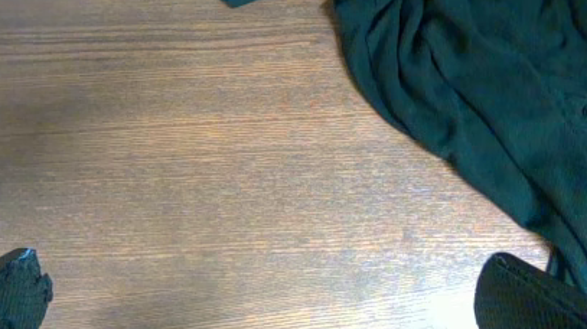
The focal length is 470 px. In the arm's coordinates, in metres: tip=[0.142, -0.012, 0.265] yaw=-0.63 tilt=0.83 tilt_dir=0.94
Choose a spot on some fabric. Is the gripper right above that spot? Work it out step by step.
Fabric: pixel (531, 28)
Going straight down, the gripper lands at: (257, 295)
Gap right in the picture: about 0.247 m
Gap up in the picture: about 0.227 m
Picture right, in the arm's axes = (cos(yaw), sin(yaw)) = (cos(-0.63), sin(-0.63)) = (0.808, -0.589)
Picture up, in the arm's axes = (-sin(yaw), cos(yaw)) = (0.589, 0.808)
Move = gap right * picture right + gap up * picture up = 0.247 * (0.808, -0.589) + 0.227 * (0.589, 0.808) = (0.333, 0.038) m
Target = tip + move = (0.142, -0.012) + (0.333, 0.038) = (0.475, 0.026) m
Distance to move = sqrt(0.333^2 + 0.038^2) = 0.335 m
Lined up (within 0.02 m)? 0.335 >= 0.02, so no
